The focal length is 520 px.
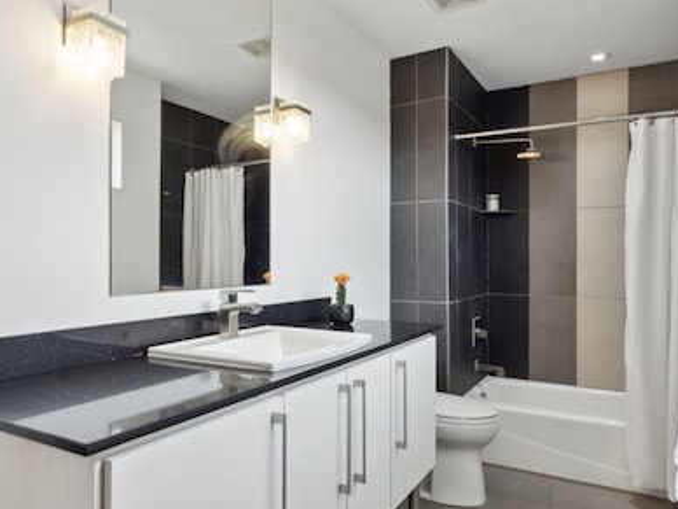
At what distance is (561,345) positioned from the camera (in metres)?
3.53

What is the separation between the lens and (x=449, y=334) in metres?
3.01

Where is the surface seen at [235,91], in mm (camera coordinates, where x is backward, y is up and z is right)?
(-2011, 628, -405)

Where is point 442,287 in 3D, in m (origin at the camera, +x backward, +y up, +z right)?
(-3.00, -0.19, 0.59)

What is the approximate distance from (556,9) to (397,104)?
0.96 m

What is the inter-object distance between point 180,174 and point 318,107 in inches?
37.3

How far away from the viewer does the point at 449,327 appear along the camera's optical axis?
3009 mm

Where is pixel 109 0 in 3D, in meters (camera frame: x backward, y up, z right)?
(-1.51, 0.74, -0.67)

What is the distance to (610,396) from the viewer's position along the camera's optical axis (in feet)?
10.8

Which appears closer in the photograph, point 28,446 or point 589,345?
point 28,446

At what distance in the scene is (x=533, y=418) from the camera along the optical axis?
3.03 metres

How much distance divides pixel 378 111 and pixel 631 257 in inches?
62.8

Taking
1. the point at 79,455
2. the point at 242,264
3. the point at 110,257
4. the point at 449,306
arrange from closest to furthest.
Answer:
the point at 79,455, the point at 110,257, the point at 242,264, the point at 449,306

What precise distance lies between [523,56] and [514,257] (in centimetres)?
133

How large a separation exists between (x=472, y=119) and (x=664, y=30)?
110cm

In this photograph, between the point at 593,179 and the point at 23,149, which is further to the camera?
the point at 593,179

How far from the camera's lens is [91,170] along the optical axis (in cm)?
146

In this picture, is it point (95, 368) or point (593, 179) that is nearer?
point (95, 368)

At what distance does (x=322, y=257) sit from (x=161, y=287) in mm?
976

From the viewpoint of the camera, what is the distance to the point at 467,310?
332cm

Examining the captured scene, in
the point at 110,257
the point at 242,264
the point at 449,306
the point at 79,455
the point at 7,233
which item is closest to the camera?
the point at 79,455

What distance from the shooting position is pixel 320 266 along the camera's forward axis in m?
2.50

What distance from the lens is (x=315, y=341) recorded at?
1.93m
